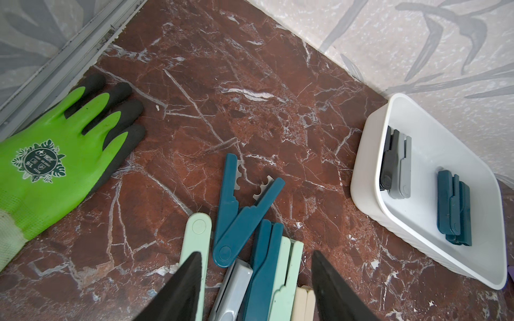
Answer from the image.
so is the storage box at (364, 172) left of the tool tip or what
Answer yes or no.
no
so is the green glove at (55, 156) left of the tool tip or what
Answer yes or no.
yes
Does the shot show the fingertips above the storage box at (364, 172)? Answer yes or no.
No.
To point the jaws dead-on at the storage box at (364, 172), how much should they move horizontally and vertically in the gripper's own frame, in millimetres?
It's 191 mm right and 74 mm down.
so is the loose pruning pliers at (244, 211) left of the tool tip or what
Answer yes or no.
yes
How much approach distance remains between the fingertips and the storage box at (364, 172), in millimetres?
210 mm more.
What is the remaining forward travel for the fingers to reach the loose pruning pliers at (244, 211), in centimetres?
That'd be 12.9 cm.
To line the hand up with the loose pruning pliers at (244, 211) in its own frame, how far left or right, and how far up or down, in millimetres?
Go 15 mm left and 83 mm down.
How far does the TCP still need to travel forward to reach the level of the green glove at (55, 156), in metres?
0.117 m from the fingertips.
